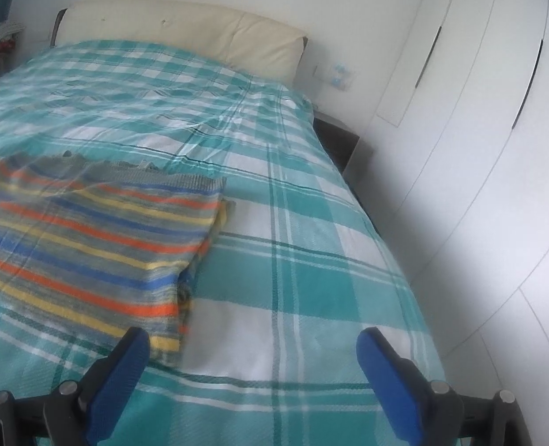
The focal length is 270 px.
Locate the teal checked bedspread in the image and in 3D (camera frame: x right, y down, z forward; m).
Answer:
(292, 286), at (0.019, 0.066, 0.279)

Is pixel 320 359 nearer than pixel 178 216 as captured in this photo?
Yes

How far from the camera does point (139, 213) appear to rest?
0.28m

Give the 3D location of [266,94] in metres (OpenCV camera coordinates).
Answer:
(-0.026, -0.620, 1.203)

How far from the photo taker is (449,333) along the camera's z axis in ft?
2.59

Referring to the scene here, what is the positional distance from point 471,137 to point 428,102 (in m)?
0.41

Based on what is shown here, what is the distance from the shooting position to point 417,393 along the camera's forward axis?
64 mm

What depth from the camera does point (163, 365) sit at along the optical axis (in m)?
0.17

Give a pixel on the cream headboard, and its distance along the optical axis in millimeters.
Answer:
(182,26), 1169 millimeters

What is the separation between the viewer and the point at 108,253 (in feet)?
0.75

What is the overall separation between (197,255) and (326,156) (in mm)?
607

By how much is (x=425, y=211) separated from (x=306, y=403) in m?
1.16

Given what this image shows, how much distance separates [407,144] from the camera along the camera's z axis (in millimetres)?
1328

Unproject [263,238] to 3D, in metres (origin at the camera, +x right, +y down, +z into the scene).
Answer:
(-0.013, 0.019, 0.324)

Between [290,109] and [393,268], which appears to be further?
[290,109]

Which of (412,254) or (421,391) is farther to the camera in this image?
(412,254)

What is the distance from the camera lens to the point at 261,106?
101.9 centimetres

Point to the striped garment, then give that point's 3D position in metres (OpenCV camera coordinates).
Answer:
[71, 242], at (-0.204, 0.014, 0.219)

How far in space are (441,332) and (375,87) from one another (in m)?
1.56

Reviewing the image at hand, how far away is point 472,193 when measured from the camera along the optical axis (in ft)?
2.77
